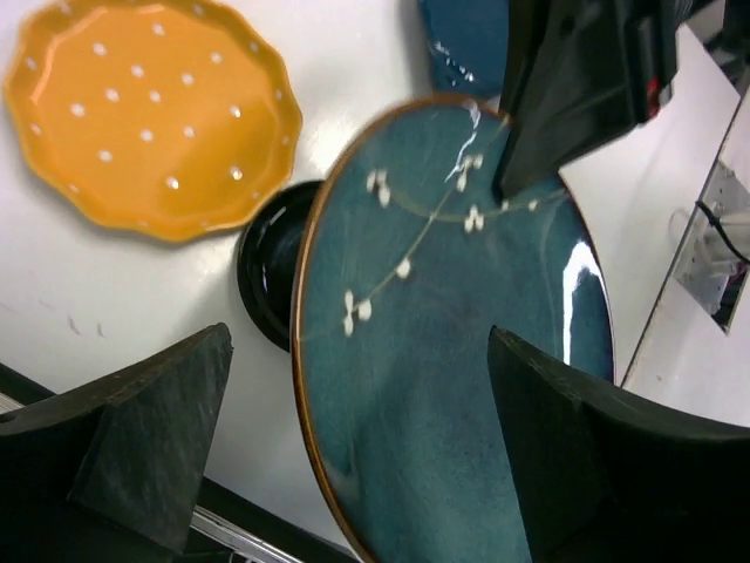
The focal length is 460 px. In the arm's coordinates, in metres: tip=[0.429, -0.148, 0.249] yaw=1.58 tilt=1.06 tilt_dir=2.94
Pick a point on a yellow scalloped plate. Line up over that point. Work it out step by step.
Yellow scalloped plate: at (141, 112)
Where the gripper would land: (354, 339)
Gap right in the image ~ -0.100 m
Gap up in the image ~ 0.172 m
Image right, in the arm's axes = (cos(yaw), sin(yaw)) = (cos(1.58), sin(1.58)) = (-0.009, 1.000)
Image up, in the arm's axes = (-sin(yaw), cos(yaw)) = (-1.000, -0.009)
Move = gap right * image right + gap up * image up = -0.100 * (-0.009, 1.000) + 0.172 * (-1.000, -0.009) = (-0.171, -0.102) m
Goal = tip + move = (0.429, -0.148) + (-0.171, -0.102) = (0.258, -0.250) m
Length of the move = sqrt((-0.171)**2 + (-0.102)**2) = 0.199 m
Already lined up (within 0.02 m)? 0.199 >= 0.02, so no
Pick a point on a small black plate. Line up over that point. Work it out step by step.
Small black plate: at (267, 265)
Where the gripper would land: (354, 339)
Gap right in the image ~ -0.004 m
Gap up in the image ~ 0.062 m
Image right, in the arm's axes = (cos(yaw), sin(yaw)) = (cos(1.58), sin(1.58)) = (-0.009, 1.000)
Image up, in the arm's axes = (-sin(yaw), cos(yaw)) = (-1.000, -0.009)
Move = gap right * image right + gap up * image up = -0.004 * (-0.009, 1.000) + 0.062 * (-1.000, -0.009) = (-0.062, -0.005) m
Goal = tip + move = (0.429, -0.148) + (-0.062, -0.005) = (0.367, -0.153) m
Length of the move = sqrt((-0.062)**2 + (-0.005)**2) = 0.062 m
Already lined up (within 0.02 m)? 0.062 >= 0.02, so no
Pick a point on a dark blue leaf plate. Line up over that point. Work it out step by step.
Dark blue leaf plate: at (463, 47)
Where the gripper would land: (354, 339)
Gap right in the image ~ 0.172 m
Gap up in the image ~ 0.282 m
Image right, in the arm's axes = (cos(yaw), sin(yaw)) = (cos(1.58), sin(1.58)) = (-0.009, 1.000)
Image up, in the arm's axes = (-sin(yaw), cos(yaw)) = (-1.000, -0.009)
Move = gap right * image right + gap up * image up = 0.172 * (-0.009, 1.000) + 0.282 * (-1.000, -0.009) = (-0.284, 0.169) m
Goal = tip + move = (0.429, -0.148) + (-0.284, 0.169) = (0.145, 0.021) m
Length of the move = sqrt((-0.284)**2 + 0.169**2) = 0.330 m
Already lined up (within 0.02 m)? 0.330 >= 0.02, so no
